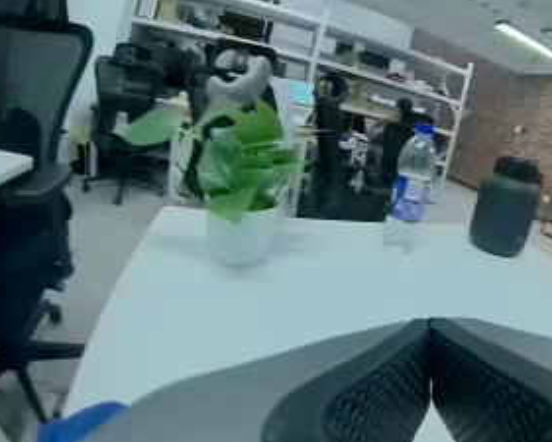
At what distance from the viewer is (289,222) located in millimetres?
593

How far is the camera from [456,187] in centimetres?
489.4

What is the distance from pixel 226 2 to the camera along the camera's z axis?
2.89 m

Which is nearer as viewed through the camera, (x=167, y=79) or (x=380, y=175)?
(x=380, y=175)

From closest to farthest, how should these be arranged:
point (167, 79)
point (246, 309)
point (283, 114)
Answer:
point (246, 309) < point (283, 114) < point (167, 79)

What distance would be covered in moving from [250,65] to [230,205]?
117.2cm

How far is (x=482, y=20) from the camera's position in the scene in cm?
273.1

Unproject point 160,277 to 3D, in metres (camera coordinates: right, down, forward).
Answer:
(-0.142, 0.069, 0.393)

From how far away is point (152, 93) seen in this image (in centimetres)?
224.1

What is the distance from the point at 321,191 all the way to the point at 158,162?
2156 millimetres

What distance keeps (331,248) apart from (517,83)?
18.042 feet

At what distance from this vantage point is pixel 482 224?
522 millimetres

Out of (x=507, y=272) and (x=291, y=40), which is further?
(x=291, y=40)

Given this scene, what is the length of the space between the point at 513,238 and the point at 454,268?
170 millimetres

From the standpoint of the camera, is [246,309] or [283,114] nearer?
[246,309]

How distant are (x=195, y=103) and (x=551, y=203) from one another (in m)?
4.51

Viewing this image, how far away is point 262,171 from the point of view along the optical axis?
0.36m

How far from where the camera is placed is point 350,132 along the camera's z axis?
10.983 ft

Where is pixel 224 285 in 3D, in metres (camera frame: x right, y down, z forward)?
(-0.063, 0.078, 0.393)

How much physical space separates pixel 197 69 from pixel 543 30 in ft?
12.00

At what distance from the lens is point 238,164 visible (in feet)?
1.27

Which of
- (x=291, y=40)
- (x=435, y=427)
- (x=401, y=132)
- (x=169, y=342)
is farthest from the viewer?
(x=291, y=40)

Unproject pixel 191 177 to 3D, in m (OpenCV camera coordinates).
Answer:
(-0.447, -0.215, 1.670)
